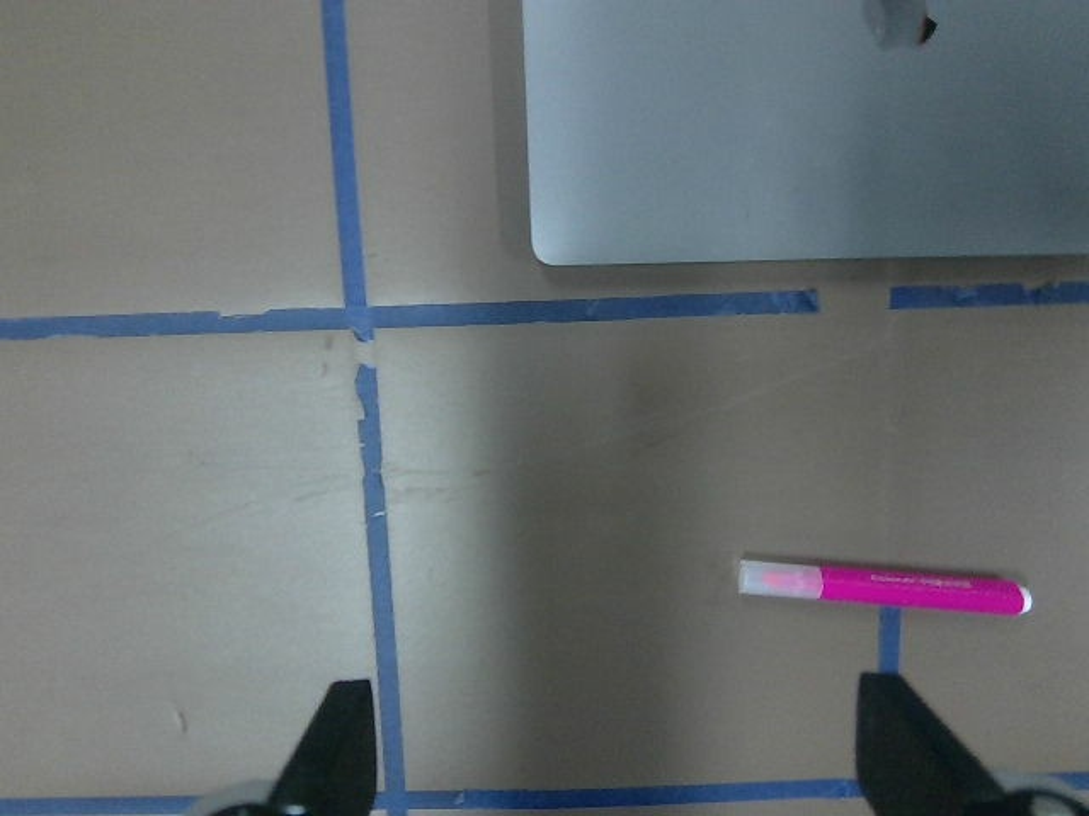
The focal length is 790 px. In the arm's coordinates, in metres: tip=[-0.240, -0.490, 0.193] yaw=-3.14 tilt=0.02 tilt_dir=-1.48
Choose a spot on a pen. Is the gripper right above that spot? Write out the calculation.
Pen: at (883, 589)
Spot straight below the gripper: (580, 492)
Gap right in the image ≈ 0.139 m
Gap up in the image ≈ -0.047 m
Image right, in the arm's axes = (cos(yaw), sin(yaw)) = (cos(-3.14), sin(-3.14)) = (-1.000, -0.002)
Image up, in the arm's axes = (-sin(yaw), cos(yaw)) = (0.002, -1.000)
Move = gap right × image right + gap up × image up = 0.139 × (-1.000, -0.002) + (-0.047) × (0.002, -1.000) = (-0.139, 0.047) m
Goal = tip + move = (-0.240, -0.490) + (-0.139, 0.047) = (-0.379, -0.443) m
Length of the move = √((-0.139)² + 0.047²) = 0.147 m
Lined up (within 0.02 m)? 0.147 ≥ 0.02, so no
